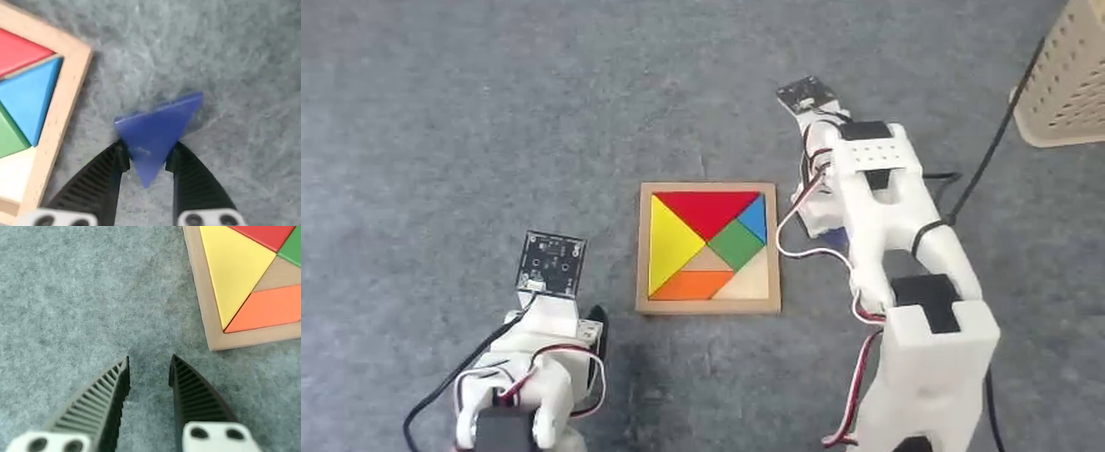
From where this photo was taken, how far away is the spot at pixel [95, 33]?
About 0.10 meters.
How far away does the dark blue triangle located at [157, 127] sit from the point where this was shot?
About 0.11 meters.
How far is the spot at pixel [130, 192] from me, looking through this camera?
About 0.13 meters.
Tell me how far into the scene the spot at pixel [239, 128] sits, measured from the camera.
About 0.12 meters.
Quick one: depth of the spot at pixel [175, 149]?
About 0.11 meters.
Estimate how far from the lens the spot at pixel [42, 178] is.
About 0.12 meters.
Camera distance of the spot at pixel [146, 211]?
About 0.14 meters.
